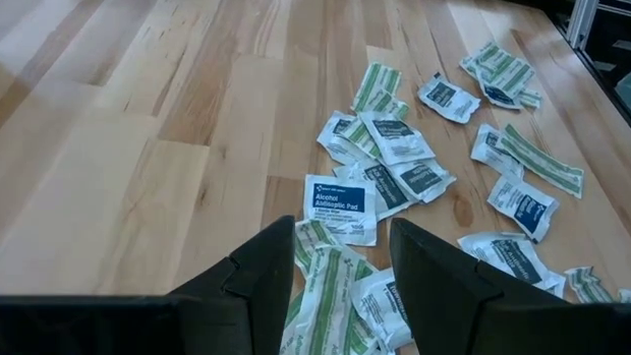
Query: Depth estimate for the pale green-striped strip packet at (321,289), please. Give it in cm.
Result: About 19.0 cm from the camera.
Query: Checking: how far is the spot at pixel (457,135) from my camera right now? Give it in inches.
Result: It's roughly 12.1 in from the lens.
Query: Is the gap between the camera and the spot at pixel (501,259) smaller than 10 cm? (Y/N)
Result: N
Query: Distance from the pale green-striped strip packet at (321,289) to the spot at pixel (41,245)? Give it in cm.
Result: I'd say 15.9 cm.
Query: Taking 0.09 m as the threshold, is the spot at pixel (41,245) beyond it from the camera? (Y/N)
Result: Y
